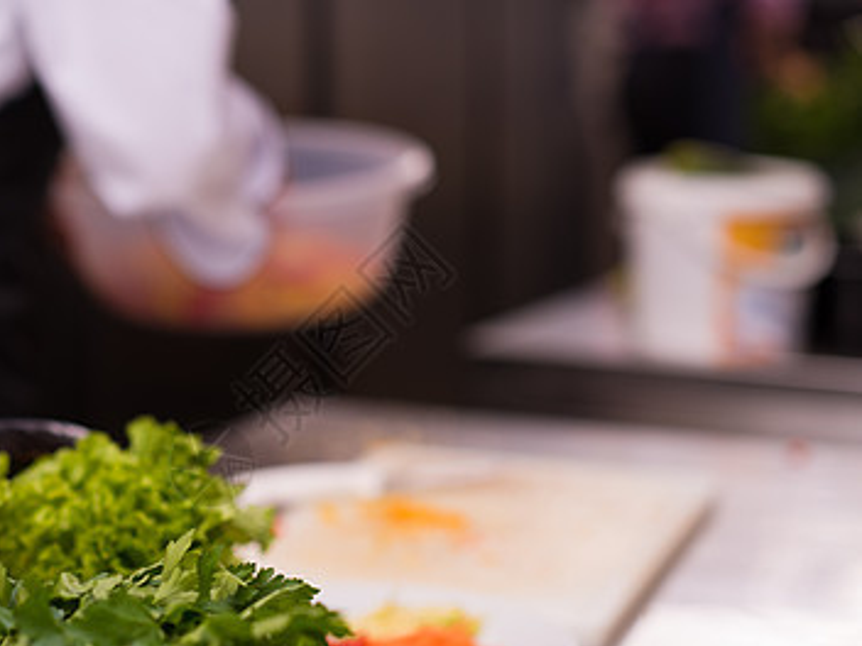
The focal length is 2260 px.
Operator: I need the width of the white bucket. Give it in cm. Tell me briefly.
Robot: 30cm or so.
Operator: Identify whichever of the white plate seen at (490,634) and the plastic food container seen at (302,219) lies farther from the camera. Answer in a sentence.
Robot: The farther one is the plastic food container.
Operator: Given the salad vegetable seen at (30,505) and the white bucket, return the one closer to the camera. Tell me briefly.
Robot: The salad vegetable, it seems.
